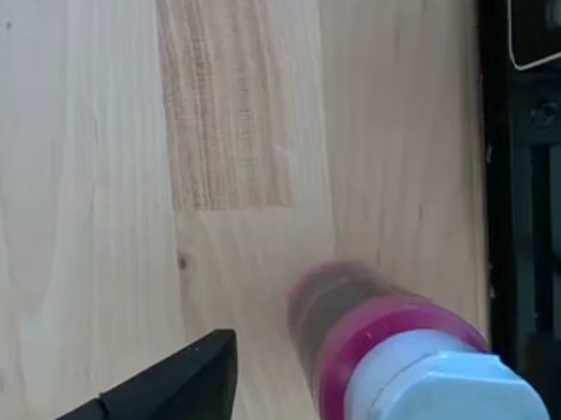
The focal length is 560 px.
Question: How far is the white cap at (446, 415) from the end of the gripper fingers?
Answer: 1.3 inches, roughly.

